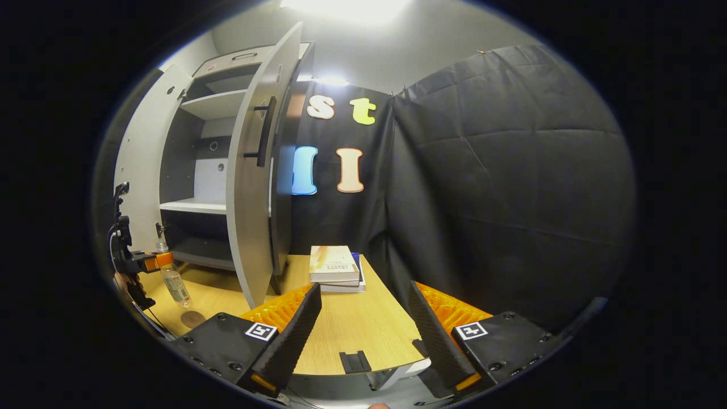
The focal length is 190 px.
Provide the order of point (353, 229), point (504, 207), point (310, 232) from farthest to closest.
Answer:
point (353, 229) → point (310, 232) → point (504, 207)

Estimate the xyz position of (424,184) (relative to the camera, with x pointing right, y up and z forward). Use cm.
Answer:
(32.2, 14.3, 90.2)

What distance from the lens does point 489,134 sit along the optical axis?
54.8cm

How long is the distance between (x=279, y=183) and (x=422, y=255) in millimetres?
773

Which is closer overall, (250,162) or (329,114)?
(250,162)

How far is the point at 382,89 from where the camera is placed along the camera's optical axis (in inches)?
47.31

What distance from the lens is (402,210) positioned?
1034 millimetres

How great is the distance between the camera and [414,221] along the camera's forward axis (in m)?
0.95

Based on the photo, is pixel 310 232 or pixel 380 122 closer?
pixel 310 232

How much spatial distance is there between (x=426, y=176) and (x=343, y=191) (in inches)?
19.09

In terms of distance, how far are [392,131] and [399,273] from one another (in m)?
1.08

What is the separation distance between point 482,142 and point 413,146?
0.45 m

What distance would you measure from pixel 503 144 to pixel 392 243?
0.88 metres

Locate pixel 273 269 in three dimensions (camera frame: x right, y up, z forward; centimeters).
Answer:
(-28.7, -22.0, 49.6)

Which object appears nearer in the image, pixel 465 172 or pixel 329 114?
pixel 465 172

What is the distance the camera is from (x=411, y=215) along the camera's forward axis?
0.97 m

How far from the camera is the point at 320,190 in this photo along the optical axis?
1004 mm

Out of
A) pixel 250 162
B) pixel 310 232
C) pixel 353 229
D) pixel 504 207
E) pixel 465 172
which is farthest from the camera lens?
pixel 353 229

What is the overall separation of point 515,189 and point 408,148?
688mm

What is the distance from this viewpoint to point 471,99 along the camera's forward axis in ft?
1.92

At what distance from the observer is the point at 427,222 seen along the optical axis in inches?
34.30

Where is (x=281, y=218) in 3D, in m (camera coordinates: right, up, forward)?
(-0.281, -0.037, 0.575)

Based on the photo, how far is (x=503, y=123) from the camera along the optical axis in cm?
47.5
